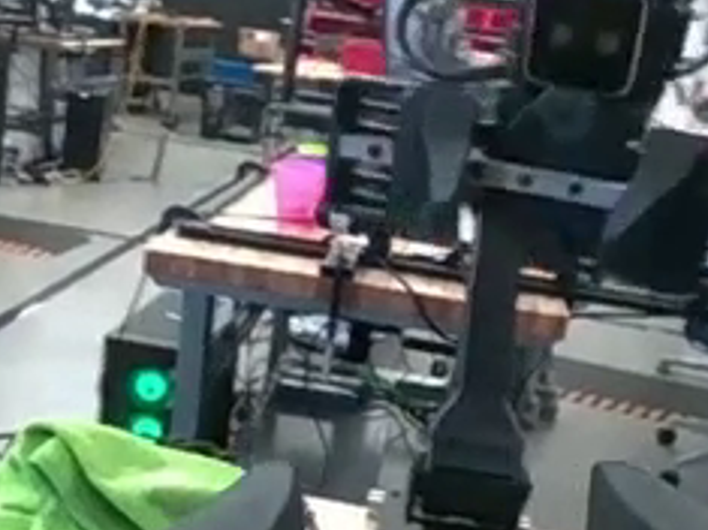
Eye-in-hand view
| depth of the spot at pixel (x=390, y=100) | 1.3 feet |
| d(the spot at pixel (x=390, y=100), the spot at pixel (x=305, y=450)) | 7.6 feet |
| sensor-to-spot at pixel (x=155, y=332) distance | 7.6 feet |
